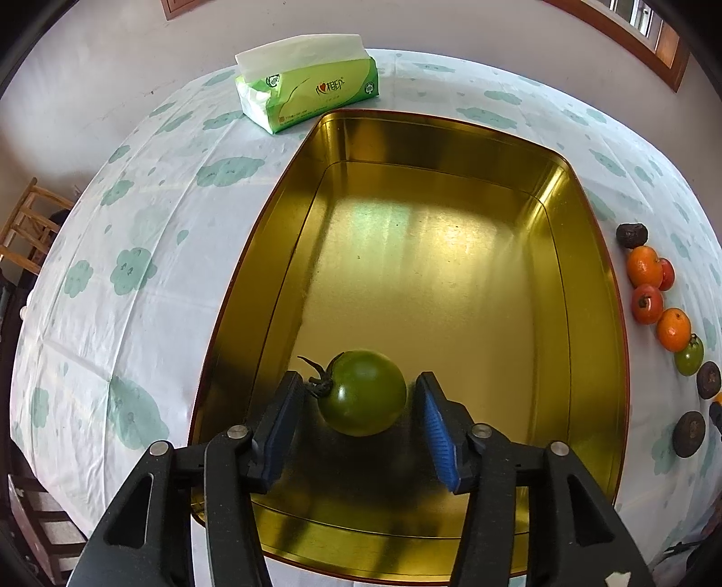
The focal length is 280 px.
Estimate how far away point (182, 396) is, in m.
0.13
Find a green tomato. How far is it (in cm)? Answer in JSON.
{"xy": [359, 392], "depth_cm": 10.1}
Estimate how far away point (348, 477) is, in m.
0.11
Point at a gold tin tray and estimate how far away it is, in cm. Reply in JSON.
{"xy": [447, 247], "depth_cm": 16.2}
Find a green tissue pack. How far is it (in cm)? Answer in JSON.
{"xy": [292, 80], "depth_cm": 18.9}
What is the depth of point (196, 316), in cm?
15.2
